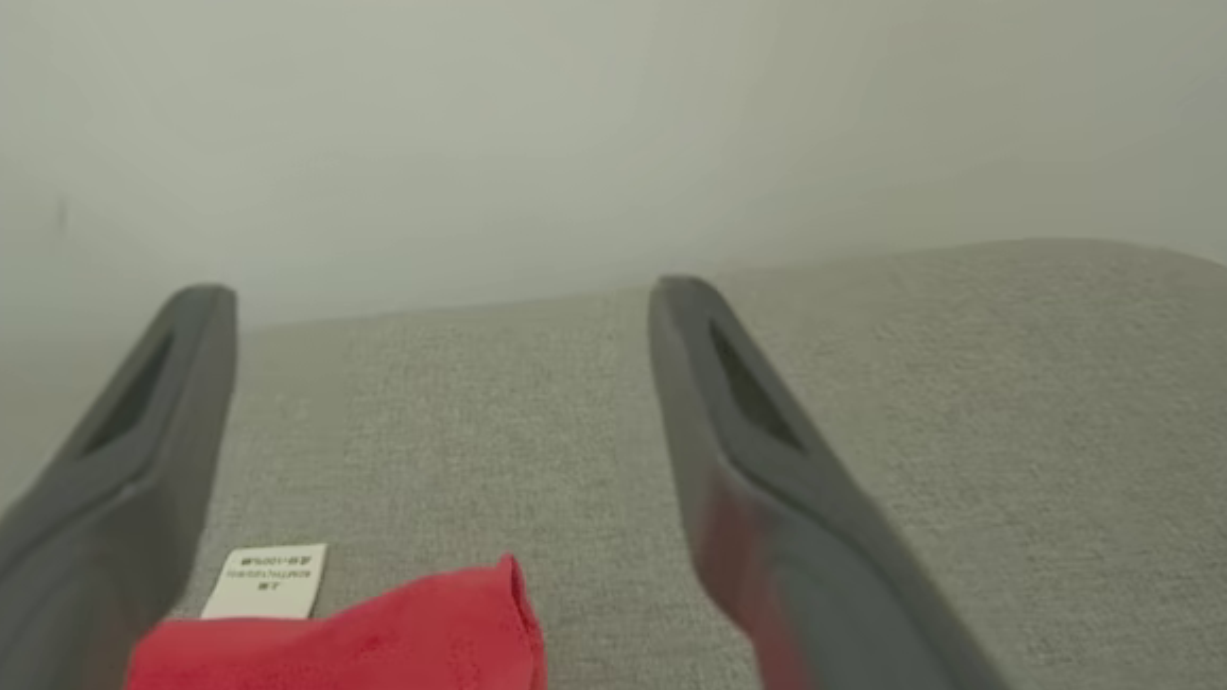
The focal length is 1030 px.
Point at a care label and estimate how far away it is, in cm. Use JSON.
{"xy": [270, 580], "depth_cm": 26.2}
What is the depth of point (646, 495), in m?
0.281
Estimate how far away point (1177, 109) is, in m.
0.502
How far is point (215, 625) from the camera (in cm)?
24.9
